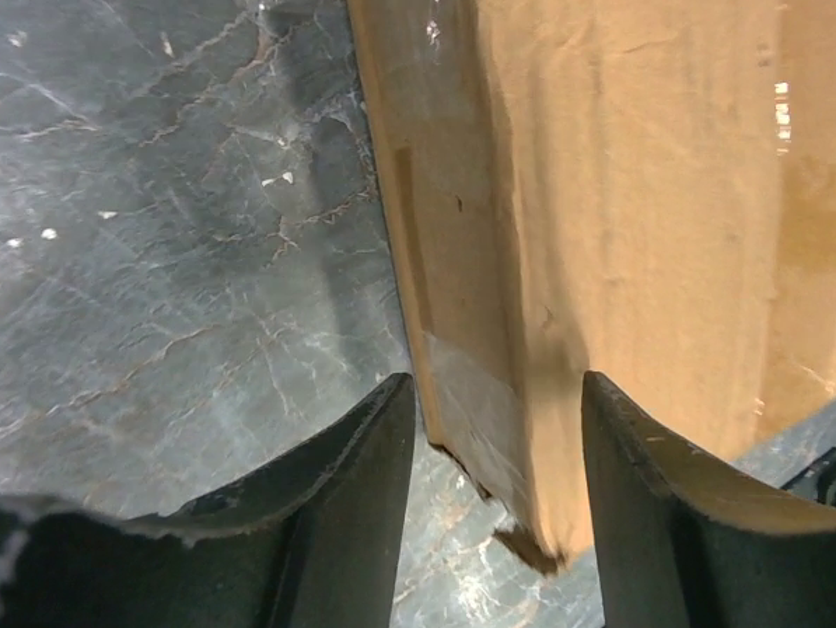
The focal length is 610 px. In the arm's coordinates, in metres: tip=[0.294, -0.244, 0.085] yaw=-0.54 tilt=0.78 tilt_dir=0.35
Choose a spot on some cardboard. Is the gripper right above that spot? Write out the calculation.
Cardboard: pixel (661, 138)
Spot straight below the gripper: (482, 377)
Error right in the image ~ 0.044 m
Error up in the image ~ 0.059 m
Image right, in the arm's axes = (cos(yaw), sin(yaw)) = (cos(-0.54), sin(-0.54)) = (0.858, -0.514)
Image up, in the arm's axes = (-sin(yaw), cos(yaw)) = (0.514, 0.858)
Move = error right * image right + error up * image up = 0.044 * (0.858, -0.514) + 0.059 * (0.514, 0.858) = (0.068, 0.028) m
New position = tip + move = (0.294, -0.244) + (0.068, 0.028) = (0.362, -0.216) m
Distance to move = sqrt(0.068**2 + 0.028**2) = 0.074 m
Lined up (within 0.02 m)? 0.074 >= 0.02, so no
